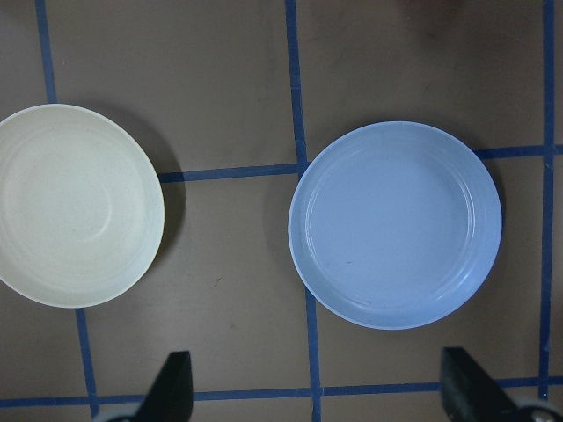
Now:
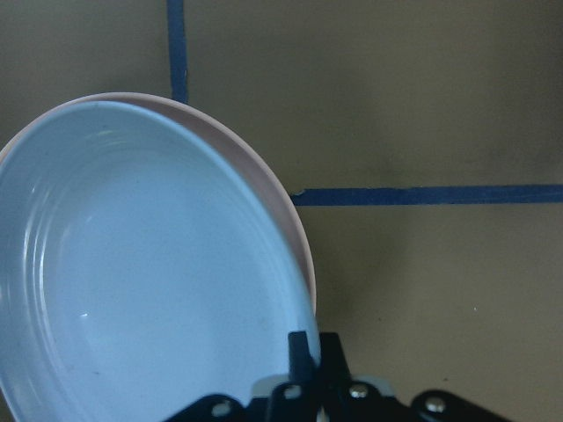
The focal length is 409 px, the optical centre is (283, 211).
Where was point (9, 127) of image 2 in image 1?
out of view
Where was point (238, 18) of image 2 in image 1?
[84, 82]
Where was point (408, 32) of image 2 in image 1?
[175, 87]
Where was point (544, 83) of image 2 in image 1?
[248, 112]
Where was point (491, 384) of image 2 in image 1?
[242, 279]
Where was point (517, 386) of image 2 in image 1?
[256, 279]
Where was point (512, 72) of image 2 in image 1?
[231, 107]
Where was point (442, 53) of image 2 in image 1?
[194, 98]
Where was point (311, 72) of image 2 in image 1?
[126, 110]
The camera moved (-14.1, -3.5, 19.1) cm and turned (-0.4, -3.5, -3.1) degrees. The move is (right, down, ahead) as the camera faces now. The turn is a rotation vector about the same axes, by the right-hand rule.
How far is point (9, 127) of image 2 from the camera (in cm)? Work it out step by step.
Match in image 1: out of view, so can't triangulate
Depth: about 25.0 cm
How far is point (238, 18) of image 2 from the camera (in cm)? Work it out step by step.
Match in image 1: (84, 82)
Lens distortion: small
Corrected for the turn = (84, 82) rotated by (0.4, 3.5, 3.1) degrees = (121, 73)
Disparity in x = 121 - 238 = -117 px
Pixels from centre = 121 - 283 = -162 px
Depth = (focal length * move right - pixels from centre * move ahead) / disparity = (409 * (-14.1) - (-162) * 19.1) / (-117) = (-5766.9 - (-3094.2)) / (-117) = -2672.7 / (-117) = 22.8 cm
